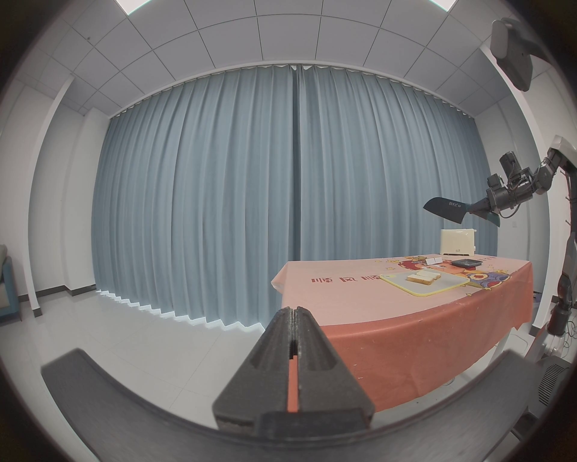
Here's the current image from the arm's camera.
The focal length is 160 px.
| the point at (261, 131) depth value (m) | 1.29 |
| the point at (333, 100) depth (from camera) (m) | 1.29 |
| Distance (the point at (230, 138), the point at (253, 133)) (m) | 0.22 |
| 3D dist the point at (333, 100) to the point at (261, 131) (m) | 0.84 |
